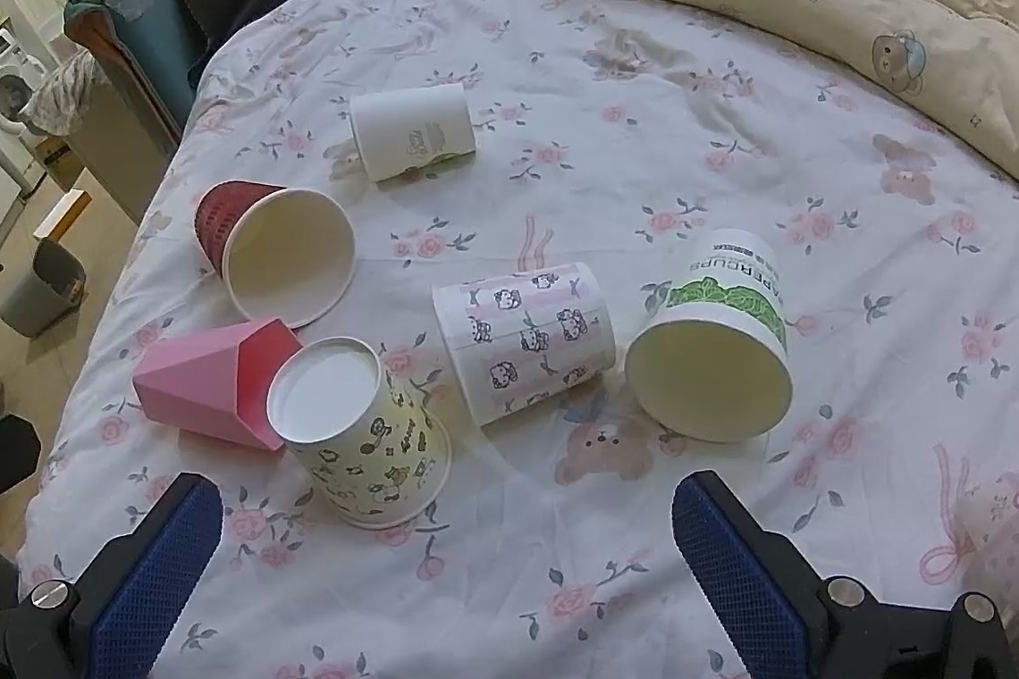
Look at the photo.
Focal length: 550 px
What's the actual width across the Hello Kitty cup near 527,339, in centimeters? 7.0
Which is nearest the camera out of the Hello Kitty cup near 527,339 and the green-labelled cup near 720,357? green-labelled cup
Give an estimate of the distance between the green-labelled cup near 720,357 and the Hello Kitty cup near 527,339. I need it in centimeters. 8.0
